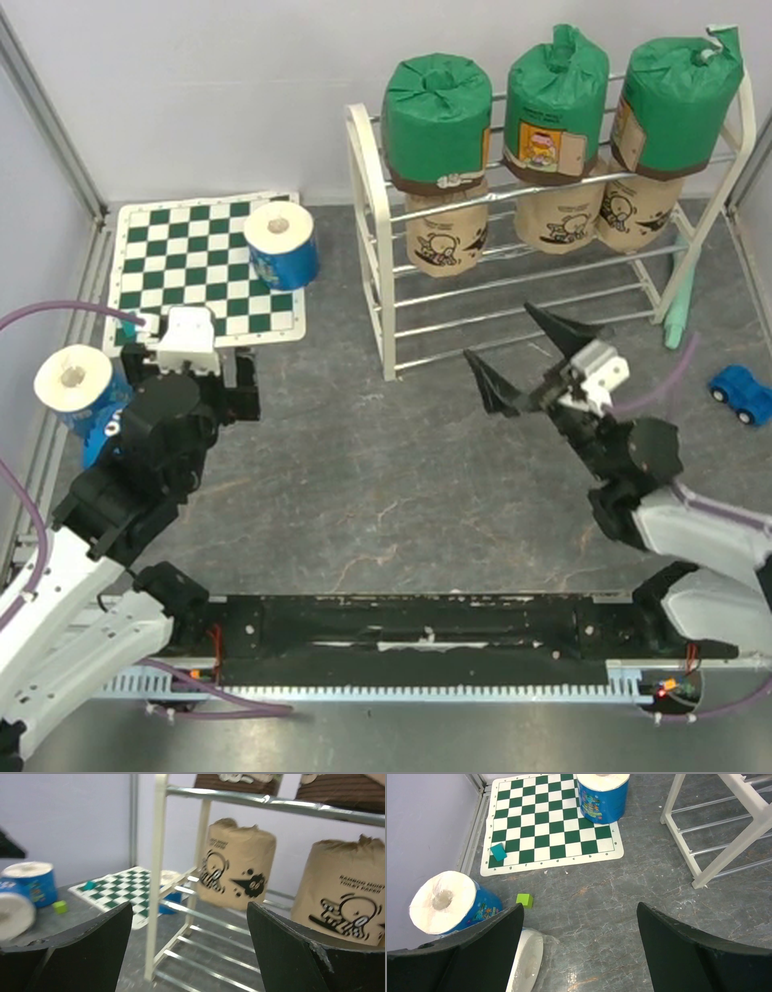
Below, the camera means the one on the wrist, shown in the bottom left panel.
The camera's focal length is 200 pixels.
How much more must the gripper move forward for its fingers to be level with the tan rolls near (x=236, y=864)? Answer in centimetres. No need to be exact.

11 cm.

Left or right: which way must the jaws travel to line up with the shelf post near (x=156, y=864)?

Left.

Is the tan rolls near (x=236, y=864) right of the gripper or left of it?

Right.

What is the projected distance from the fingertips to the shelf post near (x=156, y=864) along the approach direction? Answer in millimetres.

121 mm.

